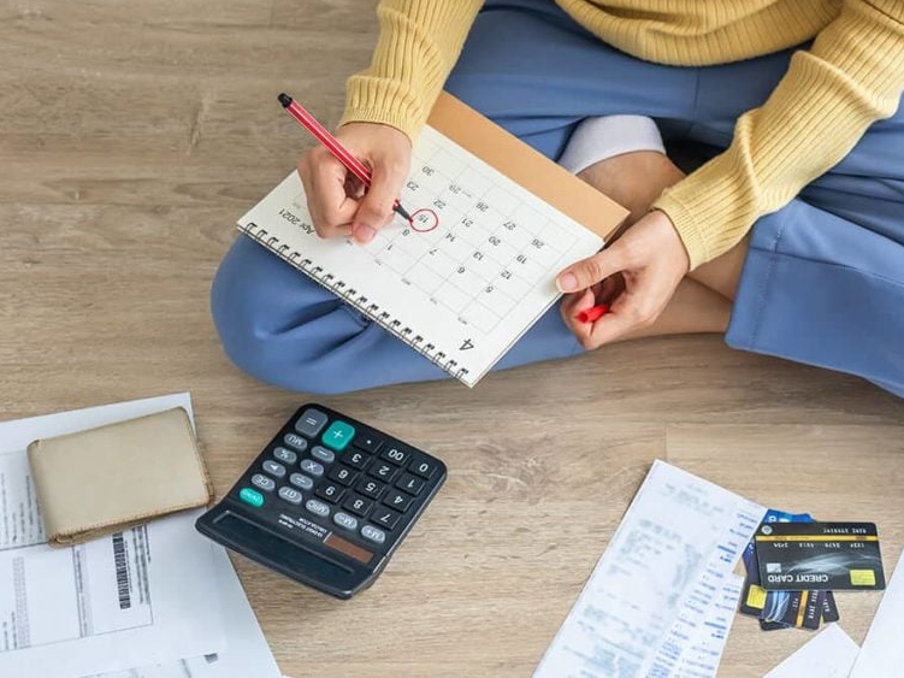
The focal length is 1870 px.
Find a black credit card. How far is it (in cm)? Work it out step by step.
Location: (819, 556)
Endpoints: (755, 550), (881, 560)
Apparent size = sqrt((881 - 755)^2 + (560 - 550)^2) = 126 px
True size ≈ 8.6 cm
Distance from the camera = focal length * true size / apparent size = 1870 * 8.6 / 126 = 127.6 cm
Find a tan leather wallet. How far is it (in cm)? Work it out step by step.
Location: (118, 475)
Endpoints: (39, 496), (199, 455)
Apparent size = sqrt((199 - 39)^2 + (496 - 455)^2) = 165 px
True size ≈ 10.9 cm
Distance from the camera = focal length * true size / apparent size = 1870 * 10.9 / 165 = 123.5 cm
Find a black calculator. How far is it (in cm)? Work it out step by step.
Location: (326, 500)
Endpoints: (202, 532), (444, 469)
Apparent size = sqrt((444 - 202)^2 + (532 - 469)^2) = 250 px
True size ≈ 16.5 cm
Distance from the camera = focal length * true size / apparent size = 1870 * 16.5 / 250 = 123.4 cm
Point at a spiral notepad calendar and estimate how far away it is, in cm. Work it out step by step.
Location: (452, 241)
Endpoints: (241, 230), (621, 219)
Apparent size = sqrt((621 - 241)^2 + (230 - 219)^2) = 380 px
True size ≈ 24.5 cm
Distance from the camera = focal length * true size / apparent size = 1870 * 24.5 / 380 = 120.6 cm
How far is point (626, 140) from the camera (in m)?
1.302
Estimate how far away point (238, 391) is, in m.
1.311
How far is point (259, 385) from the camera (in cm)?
131.4
